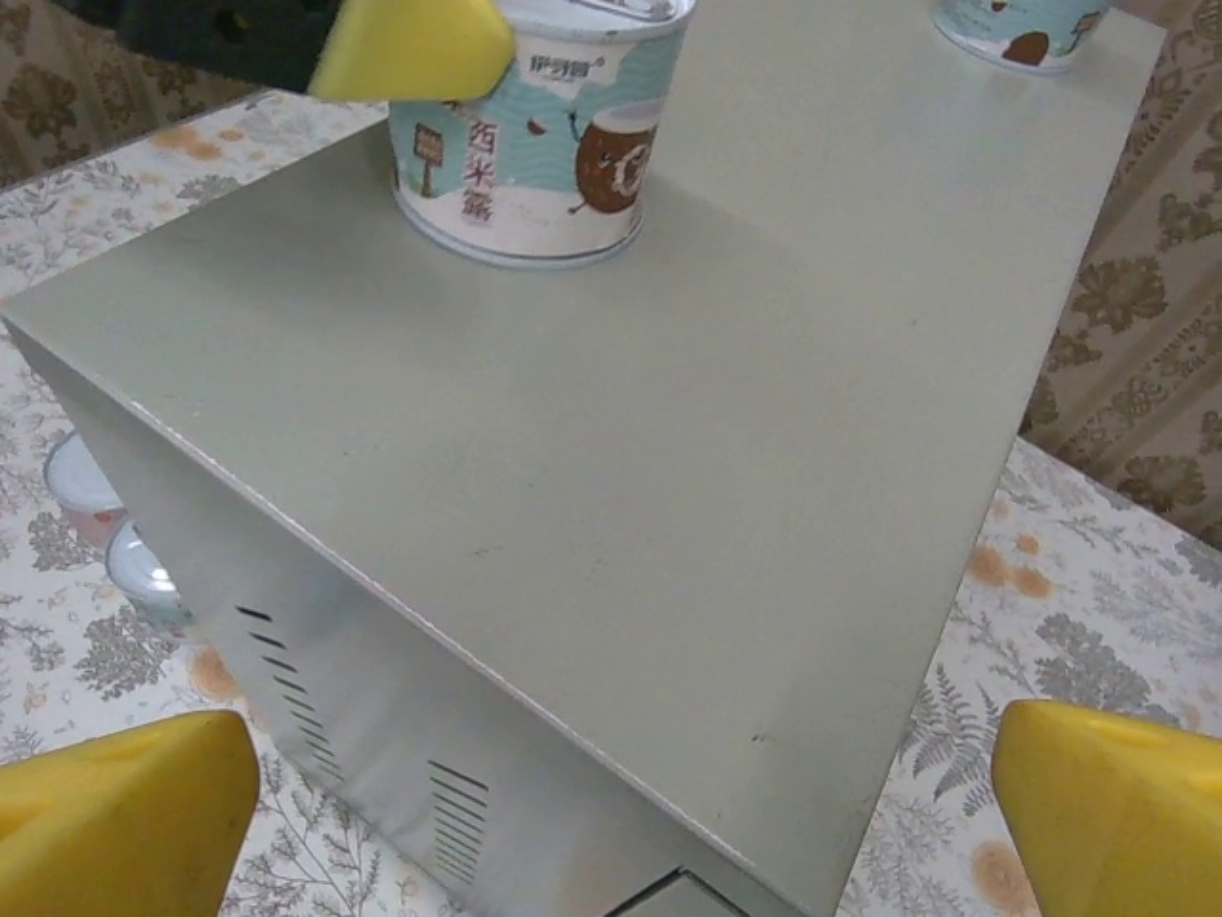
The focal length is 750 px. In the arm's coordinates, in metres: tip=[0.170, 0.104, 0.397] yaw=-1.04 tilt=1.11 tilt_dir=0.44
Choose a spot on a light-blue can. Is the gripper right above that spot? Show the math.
Light-blue can: pixel (1037, 37)
Going straight down, the gripper lands at: (585, 814)
Error right in the picture: about 0.203 m
Error up in the picture: about 0.327 m
Picture right, in the arm's axes = (cos(yaw), sin(yaw)) = (cos(-1.04), sin(-1.04)) = (0.506, -0.862)
Picture up, in the arm's axes = (-sin(yaw), cos(yaw)) = (0.862, 0.506)
Move = error right * picture right + error up * picture up = 0.203 * (0.506, -0.862) + 0.327 * (0.862, 0.506) = (0.385, -0.010) m
Target = tip + move = (0.170, 0.104) + (0.385, -0.010) = (0.555, 0.094) m
Distance to move = sqrt(0.385^2 + (-0.010)^2) = 0.385 m
Lined up (within 0.02 m)? 0.385 >= 0.02, so no
